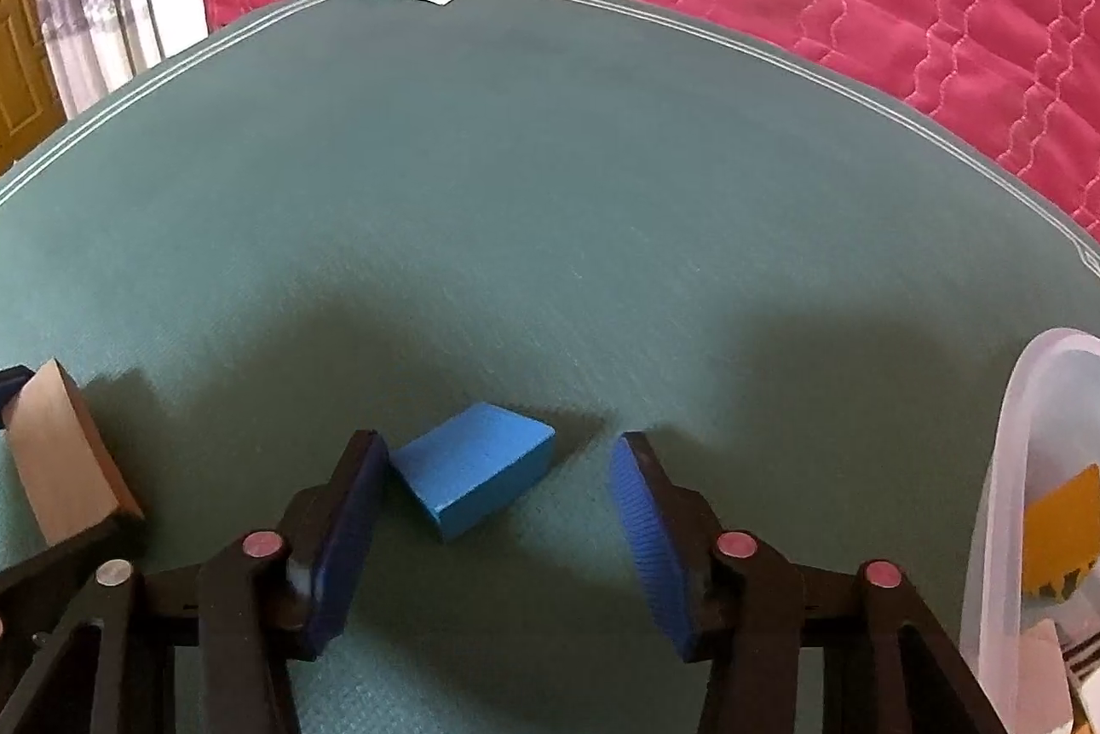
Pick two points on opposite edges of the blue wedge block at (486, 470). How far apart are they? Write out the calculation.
Physical span ~ 2.4 cm
Edges: (453, 417), (508, 505)
Span in pixels = sqrt((508 - 453)**2 + (505 - 417)**2) = 104 px
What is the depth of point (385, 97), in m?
0.243
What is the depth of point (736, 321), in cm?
15.5
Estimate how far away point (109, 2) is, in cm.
118.5
